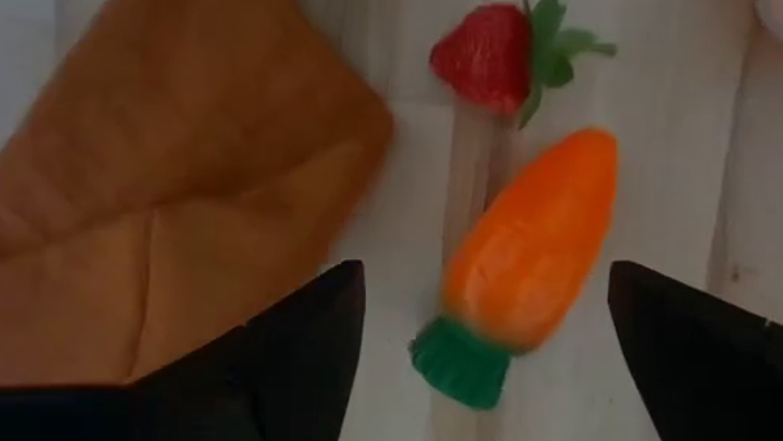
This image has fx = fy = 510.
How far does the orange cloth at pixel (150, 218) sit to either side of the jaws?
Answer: Left 0.099 meters
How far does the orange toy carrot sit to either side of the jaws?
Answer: Right 0.012 meters
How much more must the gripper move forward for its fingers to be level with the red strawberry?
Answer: Roughly 0.053 meters
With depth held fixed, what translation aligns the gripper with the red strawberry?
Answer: Left 0.000 meters and up 0.044 meters
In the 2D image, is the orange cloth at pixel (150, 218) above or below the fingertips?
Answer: Above
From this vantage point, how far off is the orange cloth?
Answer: Roughly 0.151 meters
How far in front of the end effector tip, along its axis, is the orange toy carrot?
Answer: Roughly 0.030 meters
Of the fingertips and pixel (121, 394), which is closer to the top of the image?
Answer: The fingertips
